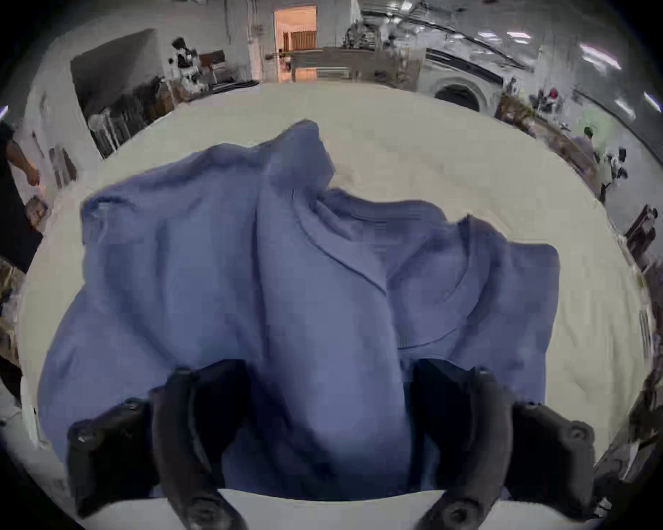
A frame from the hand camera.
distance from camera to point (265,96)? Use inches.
15.6 inches
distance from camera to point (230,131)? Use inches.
10.1 inches
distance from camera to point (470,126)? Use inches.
14.6 inches
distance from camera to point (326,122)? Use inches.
10.4 inches
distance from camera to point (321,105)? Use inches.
13.0 inches
